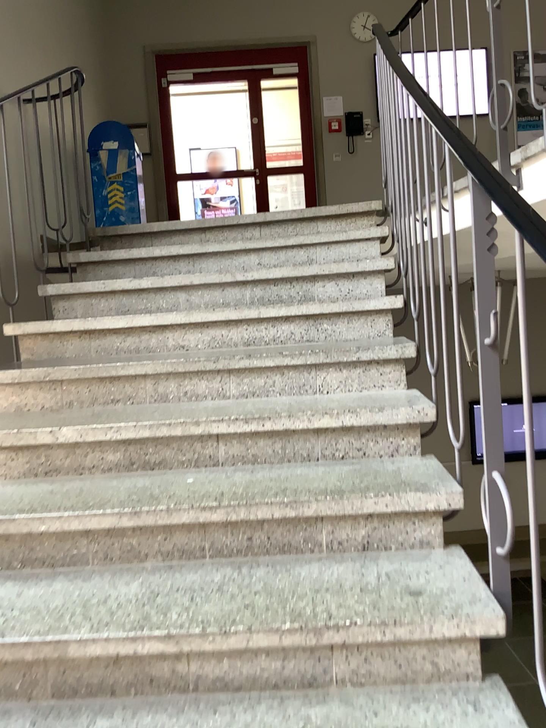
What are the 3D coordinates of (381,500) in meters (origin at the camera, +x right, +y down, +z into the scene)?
(0.28, 0.37, 1.53)

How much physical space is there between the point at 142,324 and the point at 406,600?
1.57 metres

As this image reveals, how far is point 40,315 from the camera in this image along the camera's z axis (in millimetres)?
3092

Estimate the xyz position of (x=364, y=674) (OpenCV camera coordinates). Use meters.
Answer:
(0.19, 0.65, 1.24)

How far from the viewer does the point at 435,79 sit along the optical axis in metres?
2.76

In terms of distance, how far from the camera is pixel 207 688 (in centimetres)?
126

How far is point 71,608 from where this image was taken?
1371 millimetres

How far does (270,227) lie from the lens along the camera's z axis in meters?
3.18

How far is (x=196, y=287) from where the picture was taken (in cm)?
266

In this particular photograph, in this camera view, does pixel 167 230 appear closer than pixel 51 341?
No

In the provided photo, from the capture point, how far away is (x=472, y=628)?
4.06ft

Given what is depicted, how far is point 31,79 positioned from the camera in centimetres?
367

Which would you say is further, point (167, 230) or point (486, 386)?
point (167, 230)

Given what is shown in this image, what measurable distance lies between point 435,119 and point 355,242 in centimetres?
188

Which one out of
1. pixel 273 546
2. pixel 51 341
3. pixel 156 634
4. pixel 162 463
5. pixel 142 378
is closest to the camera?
pixel 156 634

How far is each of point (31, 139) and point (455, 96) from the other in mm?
2012

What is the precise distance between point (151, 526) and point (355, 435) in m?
0.66

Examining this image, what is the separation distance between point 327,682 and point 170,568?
1.52 feet

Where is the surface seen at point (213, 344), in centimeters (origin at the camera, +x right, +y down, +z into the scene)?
(-22, -4, 227)

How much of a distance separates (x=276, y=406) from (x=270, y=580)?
1.86 ft

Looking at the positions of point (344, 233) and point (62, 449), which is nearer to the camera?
point (62, 449)

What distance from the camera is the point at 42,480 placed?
1821mm

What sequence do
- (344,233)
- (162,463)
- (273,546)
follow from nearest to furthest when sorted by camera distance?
1. (273,546)
2. (162,463)
3. (344,233)
